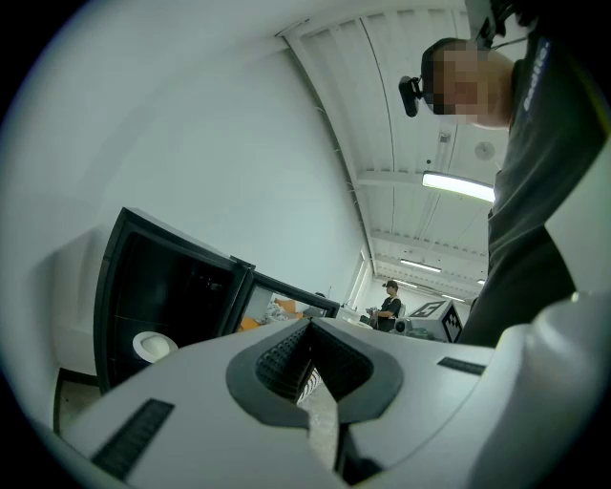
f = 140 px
In camera coordinates, the spot at pixel (x=284, y=129) has a depth of 101.2 cm.
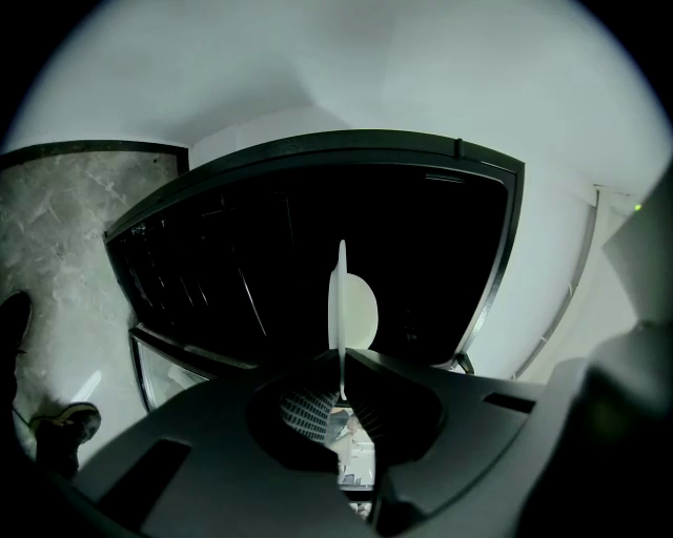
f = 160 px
In camera coordinates, the spot at pixel (x=427, y=148) has a depth of 12.2 cm.
